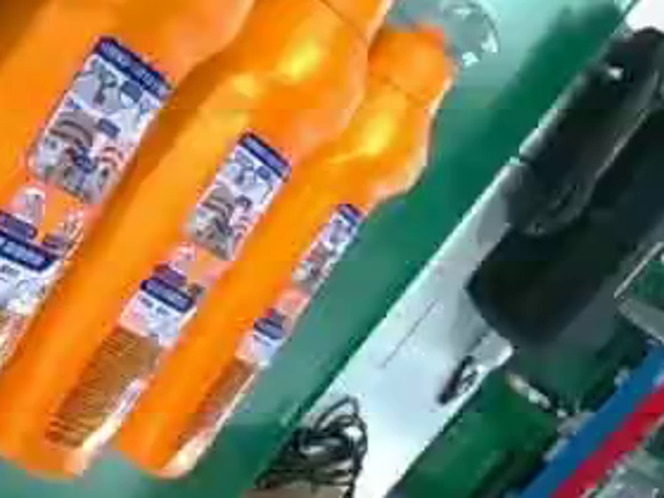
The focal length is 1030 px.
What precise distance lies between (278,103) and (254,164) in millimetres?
27

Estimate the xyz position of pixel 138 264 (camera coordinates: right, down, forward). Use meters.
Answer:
(-0.080, 0.006, 0.420)

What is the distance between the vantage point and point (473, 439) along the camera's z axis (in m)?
2.410

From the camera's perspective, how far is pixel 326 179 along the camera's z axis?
522mm

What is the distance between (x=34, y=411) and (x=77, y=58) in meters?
0.163

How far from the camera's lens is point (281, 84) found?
17.08 inches

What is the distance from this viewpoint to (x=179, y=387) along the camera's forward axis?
518mm

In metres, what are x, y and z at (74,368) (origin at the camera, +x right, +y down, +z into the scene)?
(-0.107, 0.050, 0.418)

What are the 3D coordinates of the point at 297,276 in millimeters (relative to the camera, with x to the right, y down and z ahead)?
(-19, 14, 537)

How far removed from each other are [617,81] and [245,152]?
1.884 feet

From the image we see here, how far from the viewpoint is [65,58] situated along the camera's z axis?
0.321 m

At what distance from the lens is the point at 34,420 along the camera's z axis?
16.36 inches

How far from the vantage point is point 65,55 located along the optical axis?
321 millimetres

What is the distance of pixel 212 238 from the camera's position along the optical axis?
44.1cm

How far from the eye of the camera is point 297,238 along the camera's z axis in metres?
0.524
